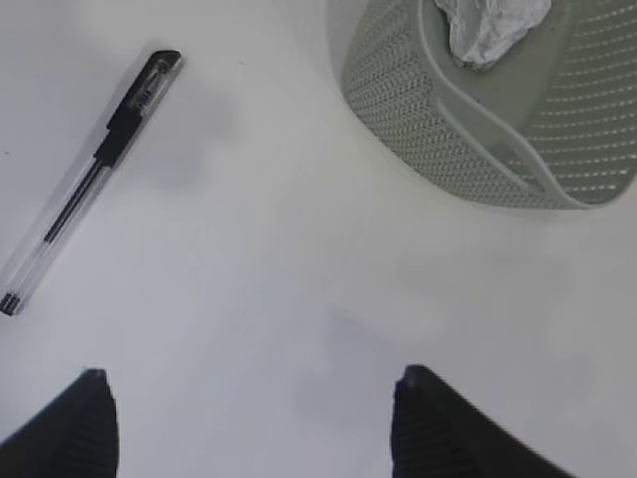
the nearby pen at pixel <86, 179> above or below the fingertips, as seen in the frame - above
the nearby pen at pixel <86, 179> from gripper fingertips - 19.2cm
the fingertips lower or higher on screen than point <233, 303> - lower
